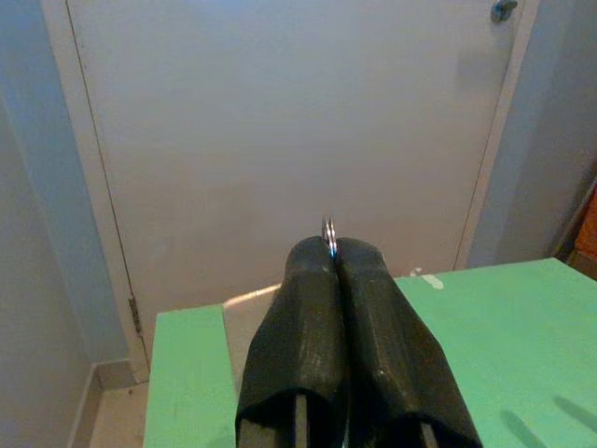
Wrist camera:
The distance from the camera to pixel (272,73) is 0.717 metres.
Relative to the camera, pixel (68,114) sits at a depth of 0.670 metres.
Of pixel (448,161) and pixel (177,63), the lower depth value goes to pixel (177,63).
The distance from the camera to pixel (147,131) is 0.714 metres.
